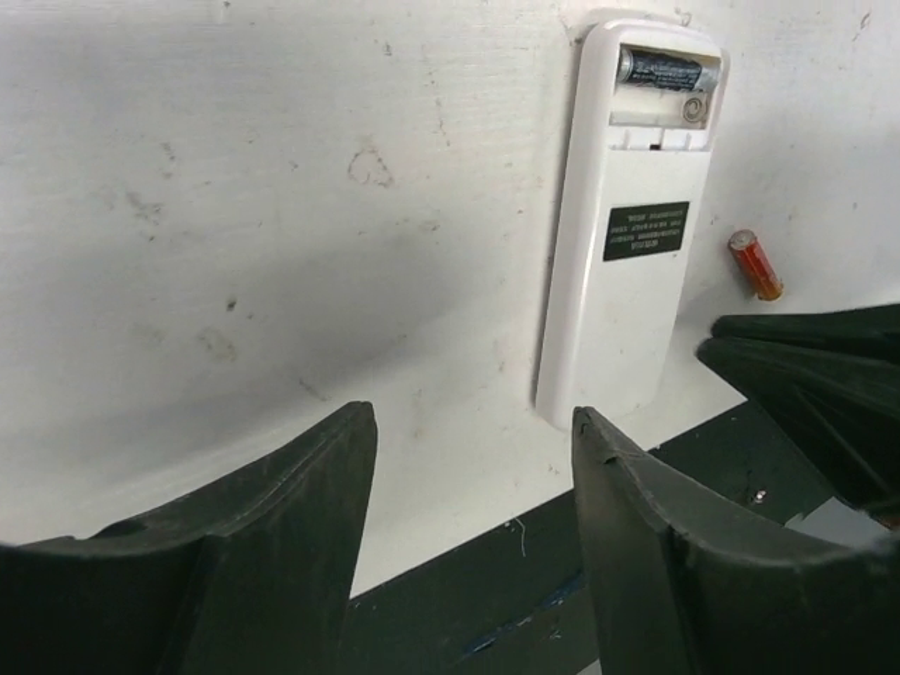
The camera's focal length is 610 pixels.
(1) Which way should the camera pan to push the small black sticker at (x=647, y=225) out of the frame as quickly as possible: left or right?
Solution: left
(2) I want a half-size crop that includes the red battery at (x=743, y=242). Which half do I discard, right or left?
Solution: left
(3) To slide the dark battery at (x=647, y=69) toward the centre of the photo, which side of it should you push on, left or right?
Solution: right
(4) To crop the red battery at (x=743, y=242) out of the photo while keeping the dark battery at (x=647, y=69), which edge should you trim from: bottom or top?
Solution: bottom
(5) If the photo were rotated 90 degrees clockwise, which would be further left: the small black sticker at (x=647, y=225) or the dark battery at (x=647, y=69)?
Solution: the small black sticker
